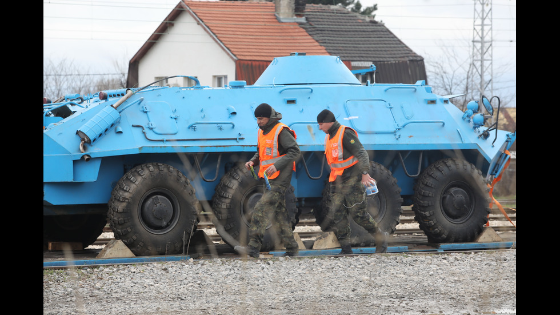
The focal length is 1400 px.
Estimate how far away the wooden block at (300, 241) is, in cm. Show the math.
Endpoints: (294, 232), (302, 249)
True size ≈ 27.6 cm
Size in pixels = sqrt((302 - 294)^2 + (249 - 232)^2) = 19 px
Distance from the camera = focal length * true size / size in pixels = 1400 * 27.6 / 19 = 2033.7 cm
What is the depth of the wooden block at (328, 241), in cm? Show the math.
Endpoints: (312, 247), (340, 245)
True size ≈ 39.4 cm
Size in pixels = sqrt((340 - 312)^2 + (247 - 245)^2) = 28 px
Distance from the camera = focal length * true size / size in pixels = 1400 * 39.4 / 28 = 1970.0 cm
